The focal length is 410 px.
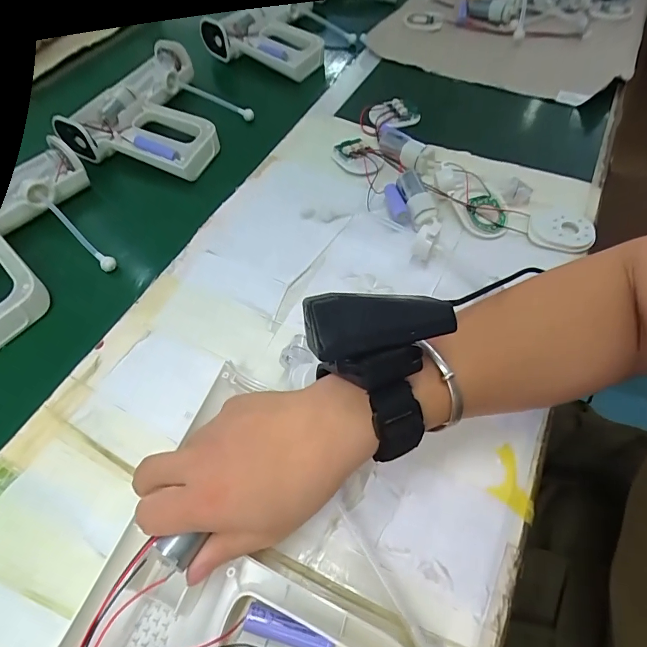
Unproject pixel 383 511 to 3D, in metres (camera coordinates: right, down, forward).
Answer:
(0.039, 0.121, 0.267)

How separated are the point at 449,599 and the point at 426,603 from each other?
1.4 centimetres

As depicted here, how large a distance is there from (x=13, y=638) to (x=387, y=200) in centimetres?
42.4

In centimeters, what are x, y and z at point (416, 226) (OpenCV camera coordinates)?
(8.7, -9.0, 38.5)

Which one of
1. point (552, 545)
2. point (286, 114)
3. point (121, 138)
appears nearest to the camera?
point (552, 545)

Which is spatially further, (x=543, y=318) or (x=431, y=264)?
(x=431, y=264)

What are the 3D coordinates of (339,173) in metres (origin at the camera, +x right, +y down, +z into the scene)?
(0.018, -0.162, 0.448)

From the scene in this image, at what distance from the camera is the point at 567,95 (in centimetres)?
52.3

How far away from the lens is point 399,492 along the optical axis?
0.27 m

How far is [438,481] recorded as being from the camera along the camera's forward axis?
0.27 meters

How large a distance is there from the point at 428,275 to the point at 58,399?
0.32 meters

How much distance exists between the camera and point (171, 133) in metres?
0.52

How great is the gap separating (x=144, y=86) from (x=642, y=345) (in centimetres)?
60.4

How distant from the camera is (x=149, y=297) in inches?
14.52

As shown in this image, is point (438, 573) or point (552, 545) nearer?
point (438, 573)

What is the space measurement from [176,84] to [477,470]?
583 millimetres

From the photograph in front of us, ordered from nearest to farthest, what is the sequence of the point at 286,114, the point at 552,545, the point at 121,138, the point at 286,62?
the point at 552,545 < the point at 121,138 < the point at 286,62 < the point at 286,114

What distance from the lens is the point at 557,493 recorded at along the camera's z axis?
347 millimetres

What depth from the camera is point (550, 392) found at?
0.804ft

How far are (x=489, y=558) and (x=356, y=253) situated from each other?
0.26 m

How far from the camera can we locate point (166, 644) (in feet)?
0.76

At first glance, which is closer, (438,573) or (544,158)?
(438,573)

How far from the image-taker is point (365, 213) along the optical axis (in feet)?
1.33
